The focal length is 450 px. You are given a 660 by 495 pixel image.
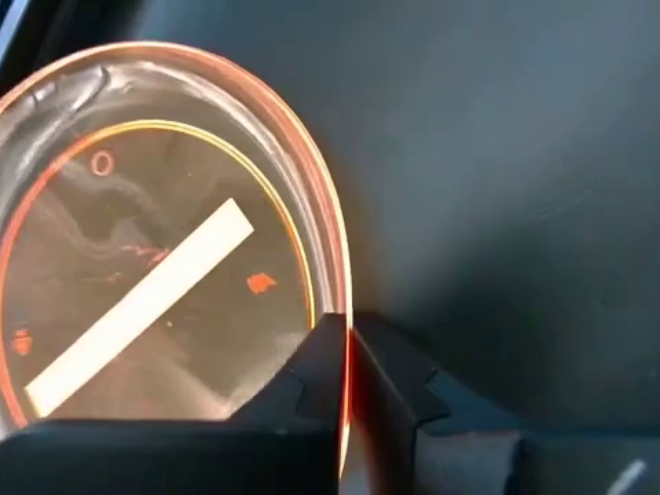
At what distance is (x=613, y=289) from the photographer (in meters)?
0.09

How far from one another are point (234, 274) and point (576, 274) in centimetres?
8.1

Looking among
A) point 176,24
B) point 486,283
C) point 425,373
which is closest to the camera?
point 425,373

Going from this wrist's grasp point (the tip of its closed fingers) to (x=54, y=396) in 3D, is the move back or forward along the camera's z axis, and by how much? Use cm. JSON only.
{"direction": "forward", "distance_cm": 2.4}

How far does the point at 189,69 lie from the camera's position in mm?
122

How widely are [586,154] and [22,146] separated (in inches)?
6.33

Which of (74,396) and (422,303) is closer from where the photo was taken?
(422,303)

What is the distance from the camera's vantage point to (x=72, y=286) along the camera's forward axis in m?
0.14

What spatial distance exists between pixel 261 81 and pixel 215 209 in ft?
0.12

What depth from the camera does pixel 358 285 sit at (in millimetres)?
107

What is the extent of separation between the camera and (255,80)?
0.12m

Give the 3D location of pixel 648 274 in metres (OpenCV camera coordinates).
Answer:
(0.060, 0.005, 0.087)

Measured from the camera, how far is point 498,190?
0.10m

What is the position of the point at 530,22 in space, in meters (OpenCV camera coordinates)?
(0.043, -0.048, 0.098)

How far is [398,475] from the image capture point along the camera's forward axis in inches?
2.64

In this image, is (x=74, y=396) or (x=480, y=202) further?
(x=74, y=396)

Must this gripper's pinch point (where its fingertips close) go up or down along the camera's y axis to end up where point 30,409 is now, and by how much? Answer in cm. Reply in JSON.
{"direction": "down", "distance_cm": 3.2}

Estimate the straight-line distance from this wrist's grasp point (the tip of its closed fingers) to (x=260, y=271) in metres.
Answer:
0.03

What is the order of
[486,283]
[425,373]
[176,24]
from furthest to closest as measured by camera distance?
1. [176,24]
2. [486,283]
3. [425,373]

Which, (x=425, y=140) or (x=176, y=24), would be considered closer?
(x=425, y=140)

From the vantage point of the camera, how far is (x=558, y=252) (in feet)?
0.30

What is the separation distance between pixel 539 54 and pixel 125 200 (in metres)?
0.12

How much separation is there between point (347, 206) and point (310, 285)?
22mm

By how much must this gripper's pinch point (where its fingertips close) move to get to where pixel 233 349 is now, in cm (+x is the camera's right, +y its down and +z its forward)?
(-2.9, 0.8, 0.9)

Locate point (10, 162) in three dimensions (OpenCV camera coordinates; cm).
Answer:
(-10.7, -2.8, 14.1)

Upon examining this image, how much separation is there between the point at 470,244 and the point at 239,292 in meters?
0.06

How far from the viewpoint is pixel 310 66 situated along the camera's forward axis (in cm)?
11.3
